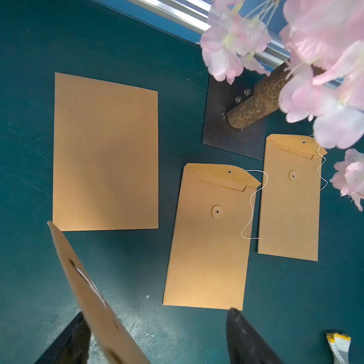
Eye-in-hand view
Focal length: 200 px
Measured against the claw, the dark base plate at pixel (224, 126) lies right.
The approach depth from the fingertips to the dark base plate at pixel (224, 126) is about 0.364 m.
